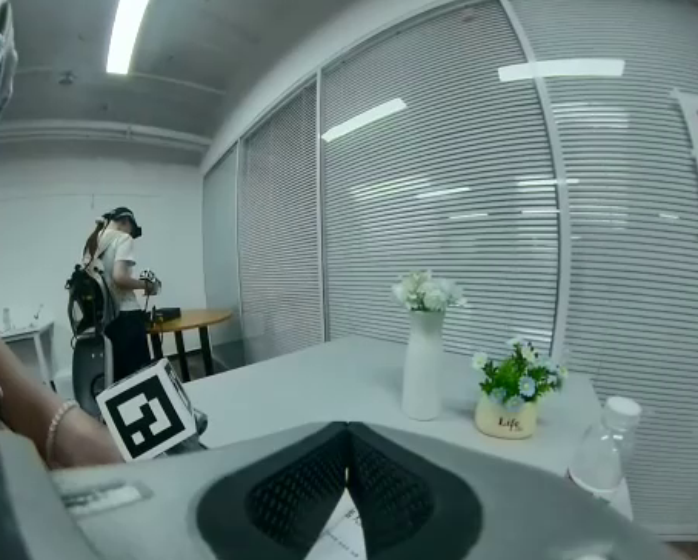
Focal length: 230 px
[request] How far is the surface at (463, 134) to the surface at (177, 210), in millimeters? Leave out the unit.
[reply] 3198
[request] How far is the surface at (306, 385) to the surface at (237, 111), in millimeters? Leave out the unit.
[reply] 2762
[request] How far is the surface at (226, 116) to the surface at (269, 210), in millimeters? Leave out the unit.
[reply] 1707
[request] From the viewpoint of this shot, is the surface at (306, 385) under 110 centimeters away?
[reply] Yep
